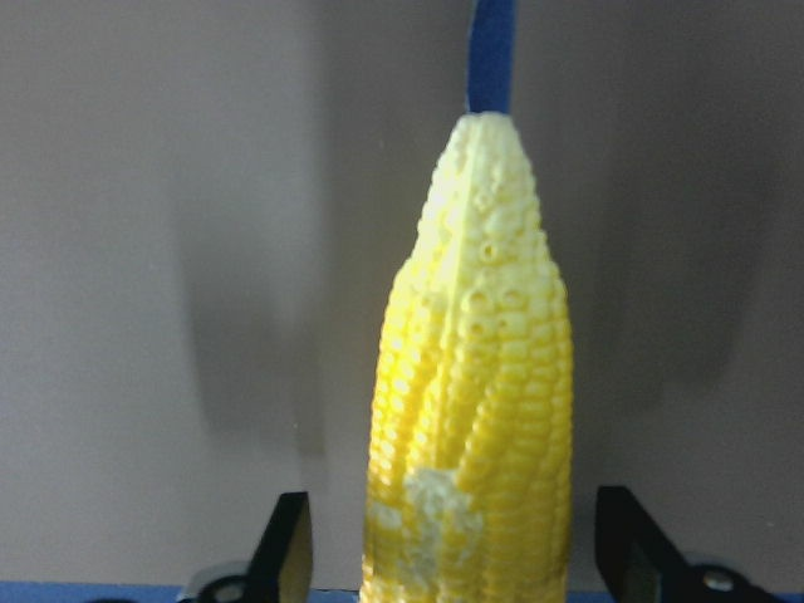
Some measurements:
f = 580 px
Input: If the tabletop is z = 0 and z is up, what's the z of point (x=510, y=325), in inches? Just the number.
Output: 1.6
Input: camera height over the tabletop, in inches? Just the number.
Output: 5.7
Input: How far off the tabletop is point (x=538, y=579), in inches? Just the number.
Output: 1.7
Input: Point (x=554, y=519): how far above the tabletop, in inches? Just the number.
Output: 1.6
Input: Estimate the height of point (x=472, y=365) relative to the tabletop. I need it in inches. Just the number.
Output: 1.6
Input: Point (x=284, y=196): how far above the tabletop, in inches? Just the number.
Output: 0.0
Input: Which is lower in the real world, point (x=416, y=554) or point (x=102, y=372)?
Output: point (x=102, y=372)
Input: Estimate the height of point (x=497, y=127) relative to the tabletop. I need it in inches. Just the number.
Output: 1.0
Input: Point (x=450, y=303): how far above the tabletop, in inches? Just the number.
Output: 1.5
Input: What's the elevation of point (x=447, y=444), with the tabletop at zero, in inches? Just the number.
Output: 1.7
